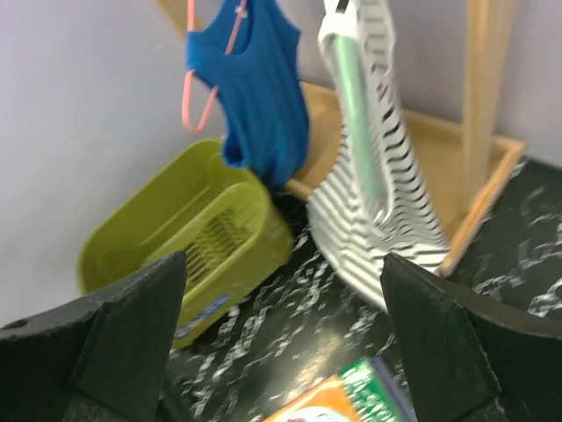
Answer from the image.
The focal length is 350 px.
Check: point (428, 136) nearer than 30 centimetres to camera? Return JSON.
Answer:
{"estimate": false}
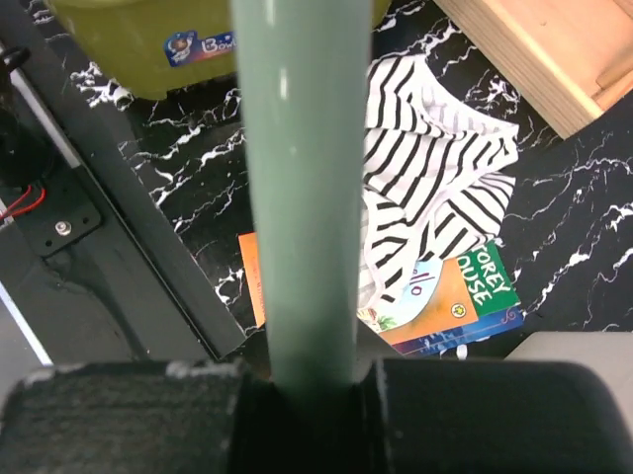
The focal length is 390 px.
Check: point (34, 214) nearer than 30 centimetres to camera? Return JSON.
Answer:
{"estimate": false}
